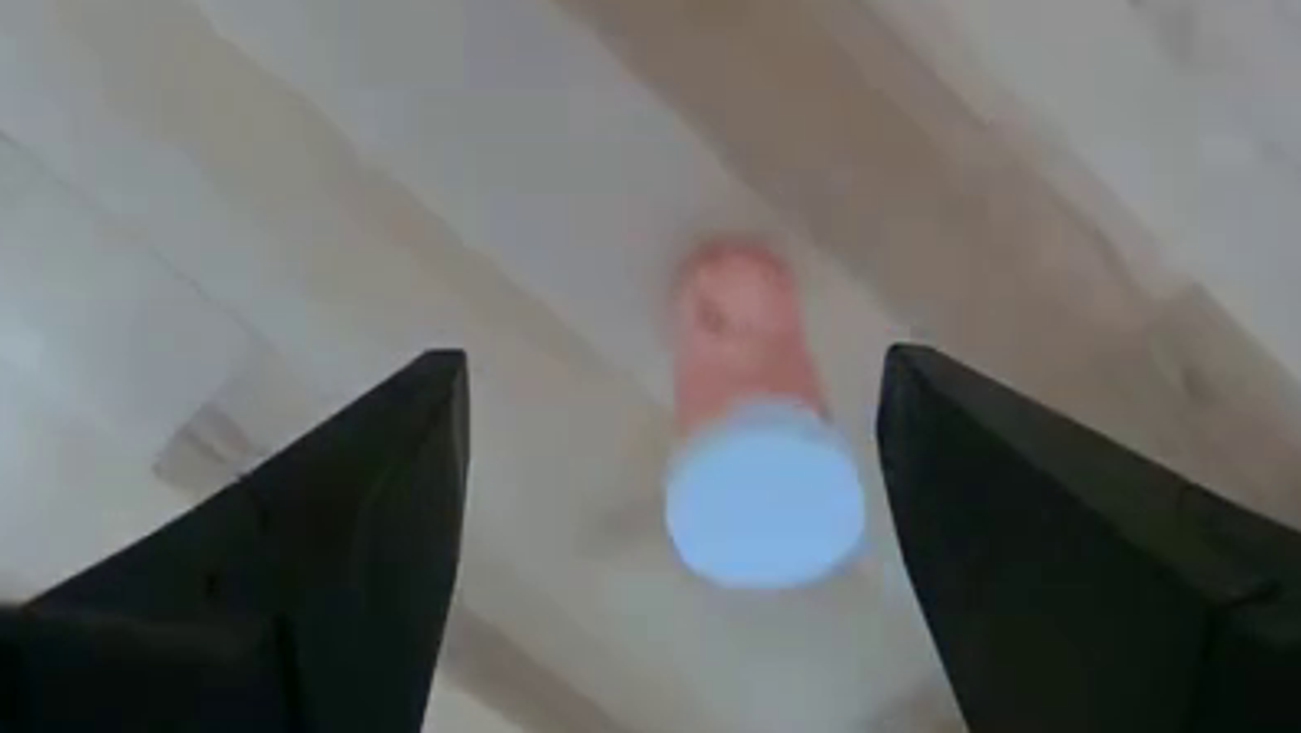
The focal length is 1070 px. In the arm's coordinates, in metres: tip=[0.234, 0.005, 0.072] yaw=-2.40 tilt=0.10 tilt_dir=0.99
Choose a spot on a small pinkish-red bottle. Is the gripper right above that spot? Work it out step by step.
Small pinkish-red bottle: at (750, 415)
Where the gripper would land: (687, 138)
Error right in the image ≈ 0.009 m
Error up in the image ≈ -0.019 m
Image right, in the arm's axes = (cos(yaw), sin(yaw)) = (cos(-2.40), sin(-2.40)) = (-0.737, -0.675)
Image up, in the arm's axes = (-sin(yaw), cos(yaw)) = (0.675, -0.737)
Move = error right × image right + error up × image up = 0.009 × (-0.737, -0.675) + (-0.019) × (0.675, -0.737) = (-0.019, 0.008) m
Goal = tip + move = (0.234, 0.005) + (-0.019, 0.008) = (0.215, 0.013) m
Distance to move = √((-0.019)² + 0.008²) = 0.021 m
Lined up (within 0.02 m)? 0.021 ≥ 0.02, so no
